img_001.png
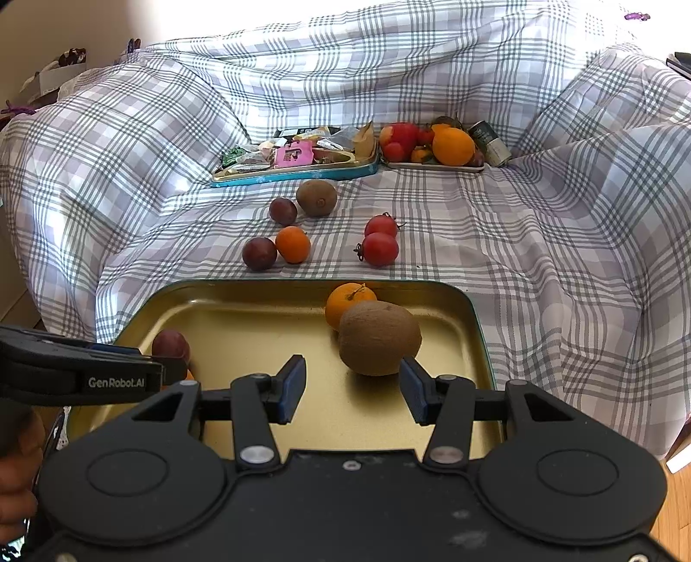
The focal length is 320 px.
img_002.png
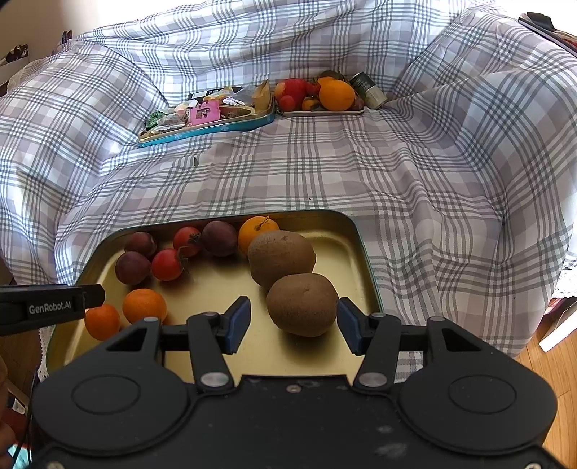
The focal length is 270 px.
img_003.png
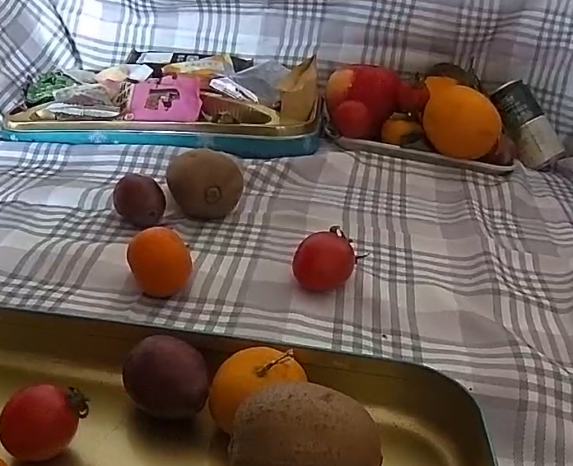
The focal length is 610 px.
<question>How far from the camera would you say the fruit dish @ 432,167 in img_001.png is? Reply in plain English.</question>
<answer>Maybe 51.5 cm.</answer>
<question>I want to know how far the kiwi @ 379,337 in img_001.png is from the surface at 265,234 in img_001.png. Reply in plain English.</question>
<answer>About 24.6 cm, straight-line.</answer>
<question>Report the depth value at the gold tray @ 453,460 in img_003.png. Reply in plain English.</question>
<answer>It's 25.7 cm away.</answer>
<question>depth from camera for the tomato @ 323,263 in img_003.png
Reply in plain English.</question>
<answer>Depth: 35.3 cm.</answer>
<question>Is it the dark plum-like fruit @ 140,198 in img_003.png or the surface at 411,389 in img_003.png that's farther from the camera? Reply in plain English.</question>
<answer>The dark plum-like fruit @ 140,198 in img_003.png, by depth.</answer>
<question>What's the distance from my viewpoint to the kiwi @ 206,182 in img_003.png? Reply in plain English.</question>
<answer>The kiwi @ 206,182 in img_003.png sits about 41.8 cm away.</answer>
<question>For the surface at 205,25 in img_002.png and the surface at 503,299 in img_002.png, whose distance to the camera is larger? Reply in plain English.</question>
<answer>The surface at 205,25 in img_002.png, it's more distant.</answer>
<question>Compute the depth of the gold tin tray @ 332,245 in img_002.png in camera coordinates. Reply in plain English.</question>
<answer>I'd estimate 28.2 cm.</answer>
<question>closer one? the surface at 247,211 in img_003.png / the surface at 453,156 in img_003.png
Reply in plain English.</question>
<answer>the surface at 247,211 in img_003.png</answer>
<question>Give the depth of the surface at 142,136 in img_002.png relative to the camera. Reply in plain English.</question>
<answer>About 48.5 cm from the camera.</answer>
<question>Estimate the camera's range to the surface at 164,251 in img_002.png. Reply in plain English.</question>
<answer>Depth: 26.1 cm.</answer>
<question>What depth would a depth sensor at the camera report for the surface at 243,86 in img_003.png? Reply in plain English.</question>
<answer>Looks like 58.9 cm.</answer>
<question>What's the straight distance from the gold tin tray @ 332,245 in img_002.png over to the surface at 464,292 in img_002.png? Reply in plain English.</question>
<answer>Roughly 16.2 cm.</answer>
